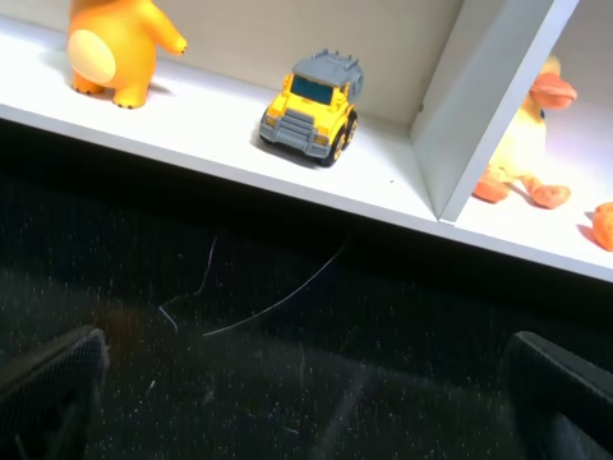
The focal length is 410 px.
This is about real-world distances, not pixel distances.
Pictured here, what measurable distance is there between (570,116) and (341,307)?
30.2 centimetres

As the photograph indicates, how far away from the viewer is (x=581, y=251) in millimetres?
336

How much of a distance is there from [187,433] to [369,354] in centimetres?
14.1

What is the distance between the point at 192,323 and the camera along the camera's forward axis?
283mm

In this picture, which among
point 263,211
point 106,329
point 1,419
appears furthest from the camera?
point 263,211

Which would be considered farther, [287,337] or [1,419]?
[287,337]

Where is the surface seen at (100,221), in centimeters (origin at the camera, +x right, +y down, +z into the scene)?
(-17.7, -0.7, 34.3)

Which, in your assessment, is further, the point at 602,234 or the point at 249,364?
the point at 602,234

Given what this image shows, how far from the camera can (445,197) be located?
30.9 centimetres

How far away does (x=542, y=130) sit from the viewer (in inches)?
14.75

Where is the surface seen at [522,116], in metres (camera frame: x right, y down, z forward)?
(0.186, -0.098, 0.368)

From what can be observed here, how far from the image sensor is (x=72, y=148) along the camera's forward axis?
1.378ft

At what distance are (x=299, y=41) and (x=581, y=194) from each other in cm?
33.0

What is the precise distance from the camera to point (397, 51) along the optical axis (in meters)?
0.428

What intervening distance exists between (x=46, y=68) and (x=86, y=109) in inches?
3.56

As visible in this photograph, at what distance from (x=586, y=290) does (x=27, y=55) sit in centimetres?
60.4

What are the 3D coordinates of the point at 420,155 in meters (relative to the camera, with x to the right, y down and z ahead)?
(0.105, -0.069, 0.389)

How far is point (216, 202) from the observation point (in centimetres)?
41.1

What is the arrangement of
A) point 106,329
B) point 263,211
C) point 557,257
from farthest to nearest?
point 263,211 → point 557,257 → point 106,329

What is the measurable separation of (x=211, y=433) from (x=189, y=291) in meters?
0.110

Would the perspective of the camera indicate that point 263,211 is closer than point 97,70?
No

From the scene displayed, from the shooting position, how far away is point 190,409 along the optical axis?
23.4 cm

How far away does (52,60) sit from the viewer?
36.3 centimetres
